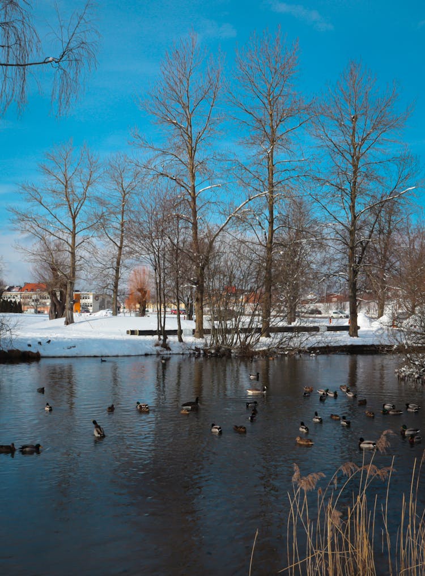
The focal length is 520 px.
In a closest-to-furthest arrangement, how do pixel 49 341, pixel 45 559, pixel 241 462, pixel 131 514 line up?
1. pixel 45 559
2. pixel 131 514
3. pixel 241 462
4. pixel 49 341

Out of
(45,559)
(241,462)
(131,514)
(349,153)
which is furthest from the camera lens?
(349,153)

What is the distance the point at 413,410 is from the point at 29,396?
12294mm

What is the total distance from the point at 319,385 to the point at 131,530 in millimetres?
13771

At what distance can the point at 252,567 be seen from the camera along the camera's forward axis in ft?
21.9

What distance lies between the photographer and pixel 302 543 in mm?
7293

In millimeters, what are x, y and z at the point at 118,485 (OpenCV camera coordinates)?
(-1713, 3575, 9359)

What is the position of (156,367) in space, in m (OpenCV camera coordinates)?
(-2.81, 3.94, 25.70)

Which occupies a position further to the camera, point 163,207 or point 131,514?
point 163,207

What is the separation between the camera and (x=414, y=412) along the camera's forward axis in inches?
603

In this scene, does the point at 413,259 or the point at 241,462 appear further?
the point at 413,259

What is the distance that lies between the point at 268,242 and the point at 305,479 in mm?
28378

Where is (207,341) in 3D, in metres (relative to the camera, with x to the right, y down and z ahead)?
(-0.33, 3.29, 31.64)

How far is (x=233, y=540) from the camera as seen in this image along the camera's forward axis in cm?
735

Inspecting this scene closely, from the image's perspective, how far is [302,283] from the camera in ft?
116

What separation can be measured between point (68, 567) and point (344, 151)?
114 ft

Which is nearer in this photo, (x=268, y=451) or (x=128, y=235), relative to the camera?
(x=268, y=451)

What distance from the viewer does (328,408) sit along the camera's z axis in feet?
52.4

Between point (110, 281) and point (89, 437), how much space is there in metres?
45.2

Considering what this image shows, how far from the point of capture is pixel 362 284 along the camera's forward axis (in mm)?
45688

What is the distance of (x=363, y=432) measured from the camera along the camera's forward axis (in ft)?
42.6

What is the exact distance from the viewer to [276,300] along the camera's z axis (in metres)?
32.0

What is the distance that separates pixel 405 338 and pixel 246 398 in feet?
26.4
